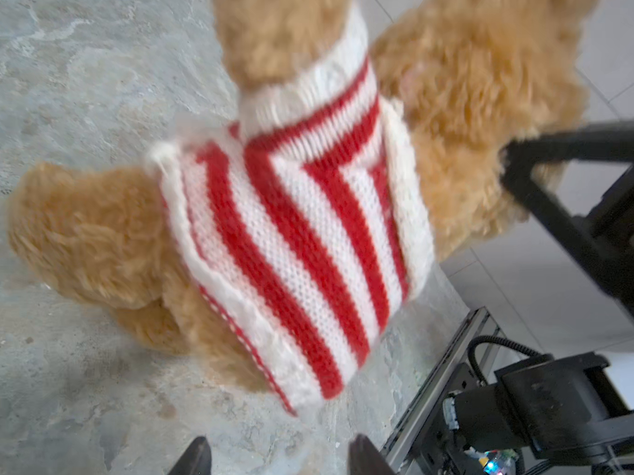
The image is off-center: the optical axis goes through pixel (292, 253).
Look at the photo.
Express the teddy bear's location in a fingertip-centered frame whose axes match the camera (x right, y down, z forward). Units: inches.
(-0.2, -2.3, -0.1)
